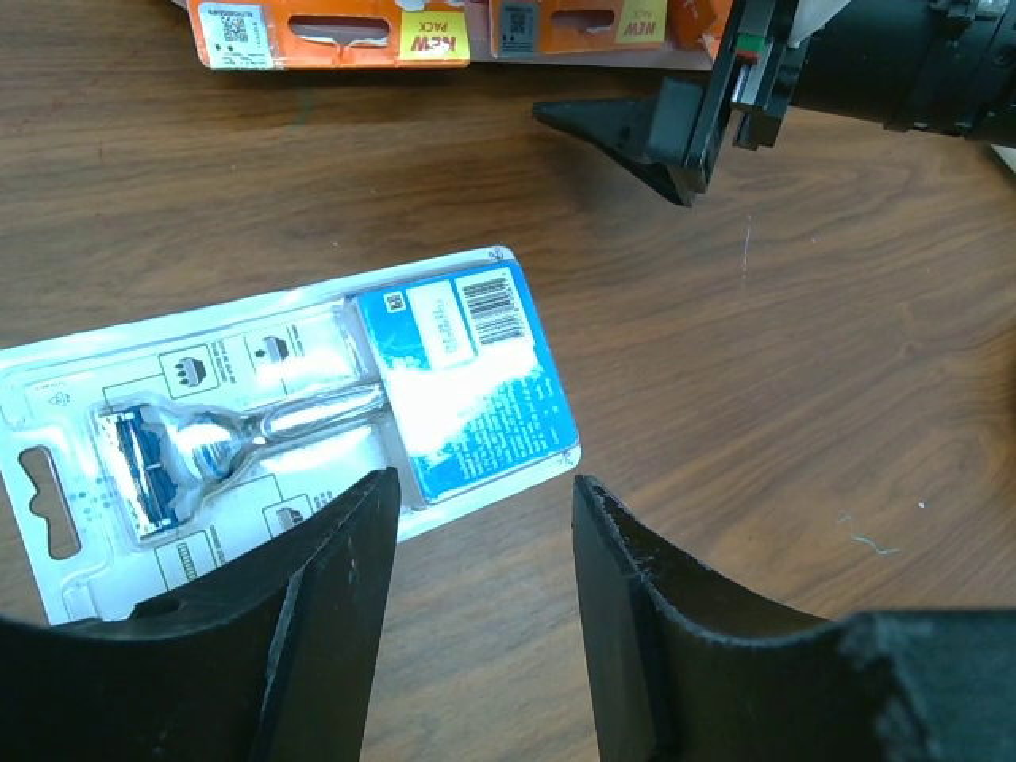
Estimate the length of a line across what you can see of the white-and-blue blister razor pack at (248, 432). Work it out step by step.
Actual size ~ 18.8 cm
Endpoints: (10, 498), (548, 349)
Apparent size = sqrt((548 - 10)**2 + (498 - 349)**2) = 558 px
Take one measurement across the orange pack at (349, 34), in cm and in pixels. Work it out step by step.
Actual size ~ 9.6 cm
Endpoints: (196, 34), (467, 34)
Apparent size = 467 - 196 = 271 px
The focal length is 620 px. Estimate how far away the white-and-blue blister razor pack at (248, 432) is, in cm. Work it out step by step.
Distance = focal length * actual size / apparent size = 620 * 18.8 / 558 = 20.9 cm
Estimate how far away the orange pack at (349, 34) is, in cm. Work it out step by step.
Distance = focal length * actual size / apparent size = 620 * 9.6 / 271 = 22.0 cm
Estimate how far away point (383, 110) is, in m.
0.264
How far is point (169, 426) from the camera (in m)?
0.199
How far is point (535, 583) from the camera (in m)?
0.260
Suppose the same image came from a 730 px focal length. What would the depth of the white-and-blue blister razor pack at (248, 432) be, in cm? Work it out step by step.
Distance = focal length * actual size / apparent size = 730 * 18.8 / 558 = 24.6 cm
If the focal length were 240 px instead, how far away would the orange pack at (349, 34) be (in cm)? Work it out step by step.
Distance = focal length * actual size / apparent size = 240 * 9.6 / 271 = 8.5 cm
